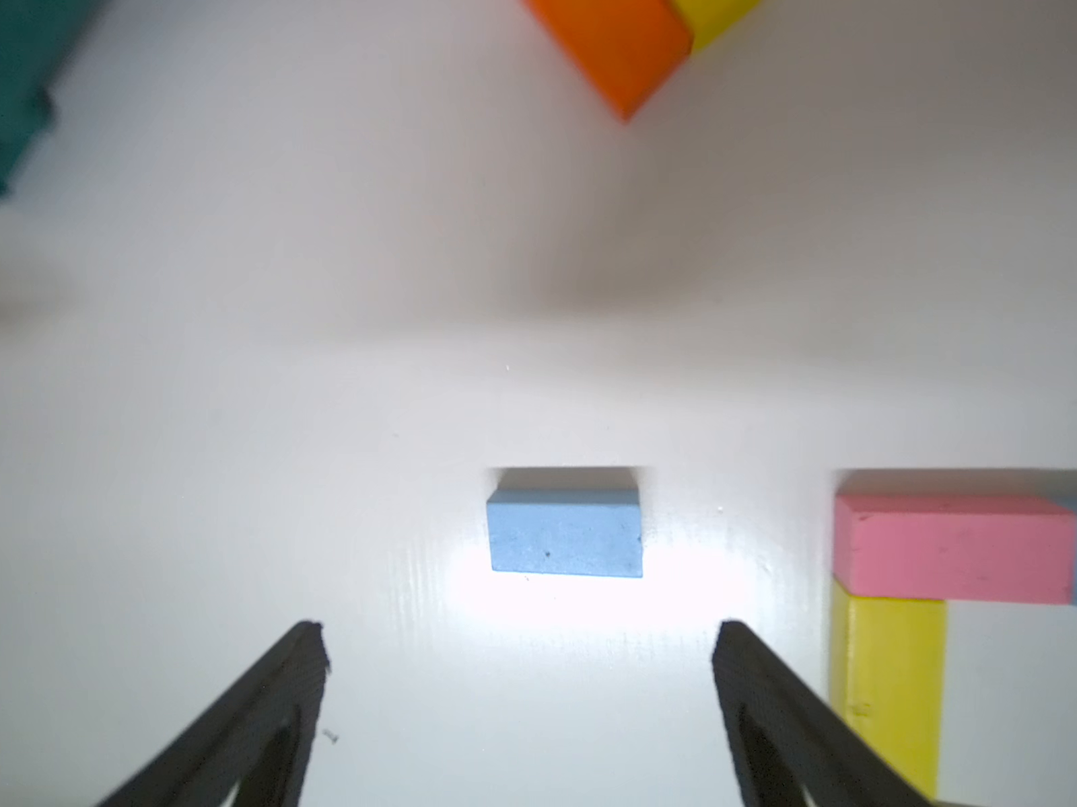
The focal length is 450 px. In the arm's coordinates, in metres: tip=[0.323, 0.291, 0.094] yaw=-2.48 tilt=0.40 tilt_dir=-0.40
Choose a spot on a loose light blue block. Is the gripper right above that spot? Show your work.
Loose light blue block: at (563, 531)
Where the gripper would land: (557, 514)
Gap right in the picture ≈ 0.003 m
Gap up in the picture ≈ -0.006 m
Picture right, in the arm's axes = (cos(yaw), sin(yaw)) = (cos(-2.48), sin(-2.48)) = (-0.789, -0.614)
Picture up, in the arm's axes = (-sin(yaw), cos(yaw)) = (0.614, -0.789)
Move = gap right · picture right + gap up · picture up = 0.003 · (-0.789, -0.614) + (-0.006) · (0.614, -0.789) = (-0.006, 0.003) m
Goal = tip + move = (0.323, 0.291) + (-0.006, 0.003) = (0.317, 0.294) m
Length of the move = √((-0.006)² + 0.003²) = 0.007 m
Lined up (within 0.02 m)? 0.007 < 0.02, so yes
